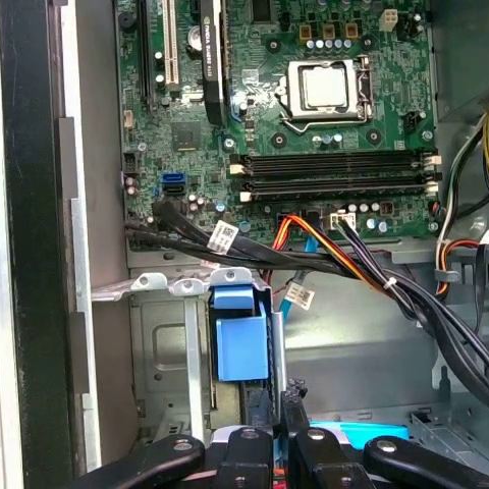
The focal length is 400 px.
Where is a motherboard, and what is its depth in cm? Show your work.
Position in the image: (269, 109)
Endpoints: (122, 121), (433, 121)
Apparent span = 433 - 122 = 311 px
True span ~ 24.4 cm
Depth = focal length * true span / apparent span = 400 * 24.4 / 311 = 31.4 cm
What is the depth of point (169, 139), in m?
0.308
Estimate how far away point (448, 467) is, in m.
0.099
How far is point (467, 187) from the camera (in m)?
0.328
